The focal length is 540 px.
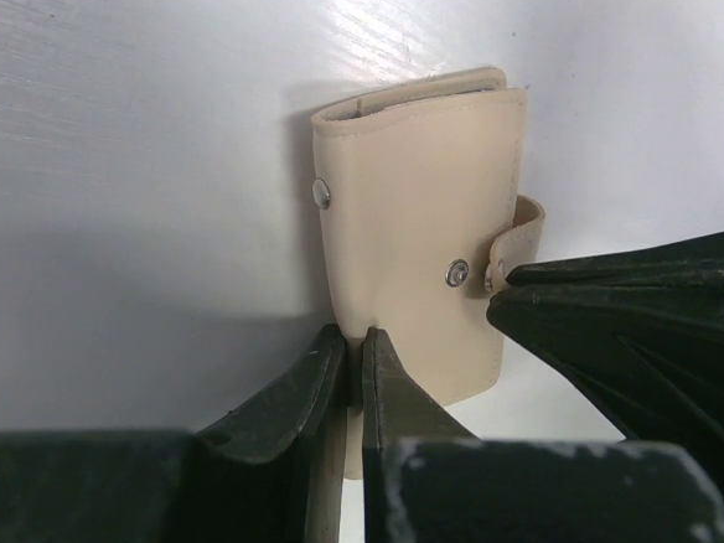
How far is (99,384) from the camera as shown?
11.5 centimetres

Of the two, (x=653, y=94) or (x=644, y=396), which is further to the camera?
(x=653, y=94)

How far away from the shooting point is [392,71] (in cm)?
13.5

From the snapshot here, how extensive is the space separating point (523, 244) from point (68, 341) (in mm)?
129

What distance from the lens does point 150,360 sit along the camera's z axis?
0.121m

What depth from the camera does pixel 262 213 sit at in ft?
0.413

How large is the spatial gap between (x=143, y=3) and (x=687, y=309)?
0.128 m

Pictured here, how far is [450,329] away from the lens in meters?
0.171

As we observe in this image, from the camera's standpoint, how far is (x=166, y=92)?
0.102 metres

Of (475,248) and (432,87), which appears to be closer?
(432,87)

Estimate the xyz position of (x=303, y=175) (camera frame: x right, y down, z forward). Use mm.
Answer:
(-14, -23, 129)

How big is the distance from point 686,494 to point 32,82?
0.103 m

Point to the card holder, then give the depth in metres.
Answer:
[420,208], 0.141 metres

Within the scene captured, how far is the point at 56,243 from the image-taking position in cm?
10.0

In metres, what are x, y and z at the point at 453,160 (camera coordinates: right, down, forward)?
(0.024, -0.029, 0.142)

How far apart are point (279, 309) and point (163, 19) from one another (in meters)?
0.071

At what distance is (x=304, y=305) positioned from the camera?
0.145 metres

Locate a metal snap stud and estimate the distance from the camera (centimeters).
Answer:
[456, 270], 16.1 centimeters

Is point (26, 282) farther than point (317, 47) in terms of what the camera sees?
No
